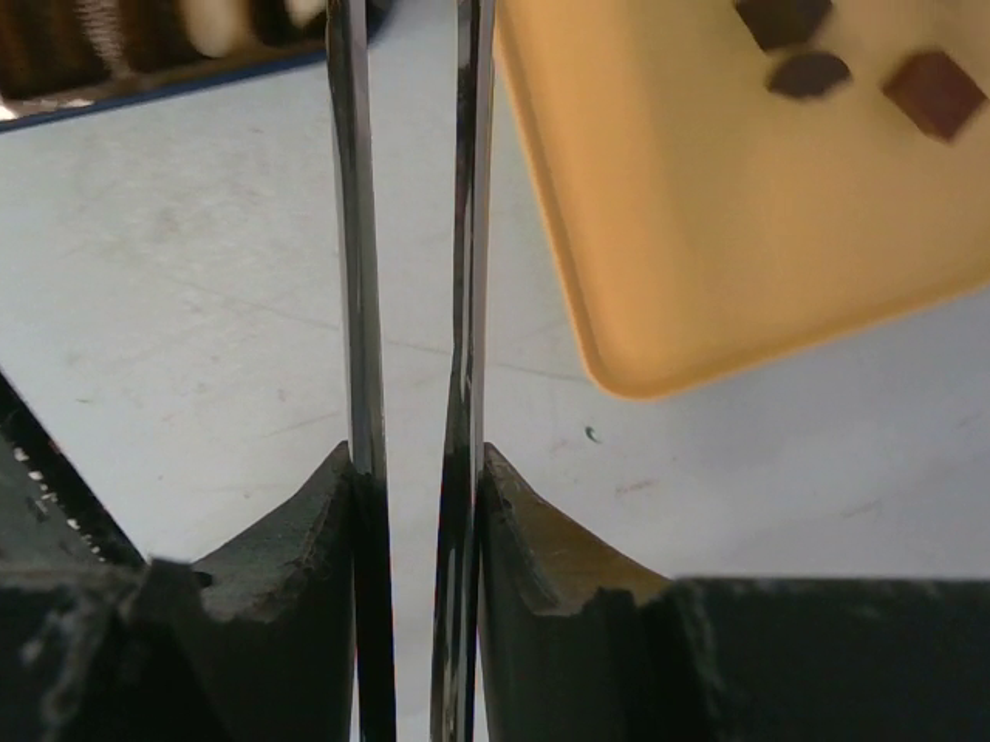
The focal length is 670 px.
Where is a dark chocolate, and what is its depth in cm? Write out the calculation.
Position in the image: (935, 91)
Edge pixels: (903, 61), (965, 124)
Size in pixels = √((965 − 903)² + (124 − 61)²) = 88 px
Real size ≈ 3.7 cm
Distance = focal length × real size / size in pixels = 670 × 3.7 / 88 = 28.2 cm
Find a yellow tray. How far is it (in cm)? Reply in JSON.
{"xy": [766, 220], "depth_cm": 30.3}
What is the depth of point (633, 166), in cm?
28.8
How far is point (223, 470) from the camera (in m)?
0.344
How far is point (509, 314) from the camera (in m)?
0.318
